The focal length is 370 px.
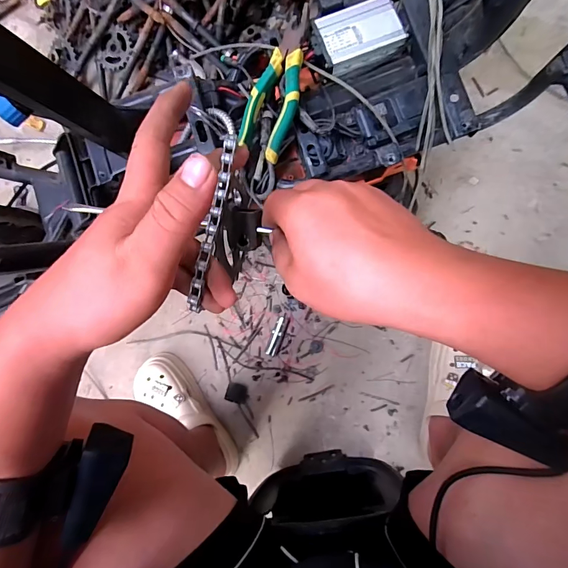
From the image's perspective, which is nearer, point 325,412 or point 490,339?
point 490,339

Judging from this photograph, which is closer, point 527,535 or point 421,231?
point 421,231

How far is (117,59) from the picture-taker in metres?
0.81

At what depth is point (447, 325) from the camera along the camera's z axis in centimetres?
18.4

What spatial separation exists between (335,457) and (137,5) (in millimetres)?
1005

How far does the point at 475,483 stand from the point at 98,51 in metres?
1.01

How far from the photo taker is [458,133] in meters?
0.44

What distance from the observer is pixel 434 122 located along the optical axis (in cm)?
44.8

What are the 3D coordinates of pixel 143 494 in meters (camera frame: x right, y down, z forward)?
(-0.116, 0.175, 0.307)

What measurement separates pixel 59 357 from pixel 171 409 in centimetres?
56.1

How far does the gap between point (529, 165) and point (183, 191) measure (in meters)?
0.79

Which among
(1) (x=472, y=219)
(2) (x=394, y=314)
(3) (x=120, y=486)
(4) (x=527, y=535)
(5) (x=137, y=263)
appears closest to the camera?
(5) (x=137, y=263)

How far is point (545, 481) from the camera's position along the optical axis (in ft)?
0.83

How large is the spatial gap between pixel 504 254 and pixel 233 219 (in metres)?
0.63

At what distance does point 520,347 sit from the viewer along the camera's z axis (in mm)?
175

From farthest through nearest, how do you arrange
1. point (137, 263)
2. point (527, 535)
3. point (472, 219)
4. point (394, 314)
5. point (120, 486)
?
1. point (472, 219)
2. point (120, 486)
3. point (527, 535)
4. point (394, 314)
5. point (137, 263)

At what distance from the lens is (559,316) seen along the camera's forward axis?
169mm

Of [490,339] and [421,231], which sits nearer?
[490,339]

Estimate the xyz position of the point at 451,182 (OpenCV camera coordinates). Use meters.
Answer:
(0.332, -0.201, 0.737)

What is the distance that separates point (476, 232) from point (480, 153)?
159 millimetres

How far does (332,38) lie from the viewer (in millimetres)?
460

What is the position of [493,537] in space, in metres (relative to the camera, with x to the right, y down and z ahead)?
(0.156, 0.188, 0.279)

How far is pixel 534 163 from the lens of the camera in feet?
2.37
